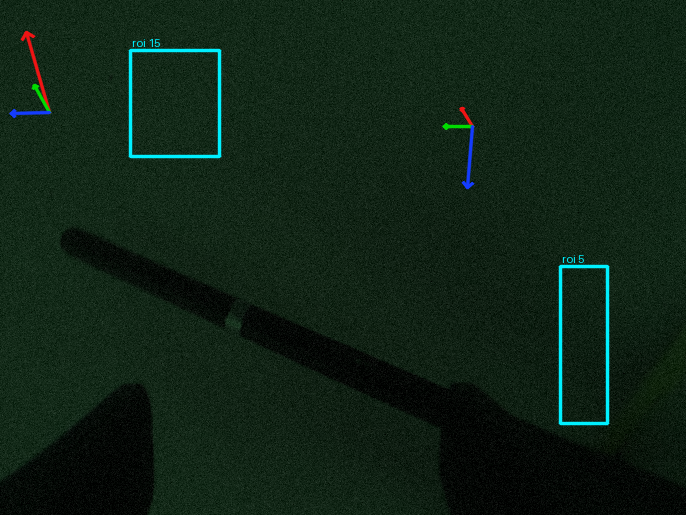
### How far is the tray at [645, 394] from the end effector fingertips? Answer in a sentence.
It measures 12.6 cm.

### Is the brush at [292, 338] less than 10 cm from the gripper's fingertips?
Yes.

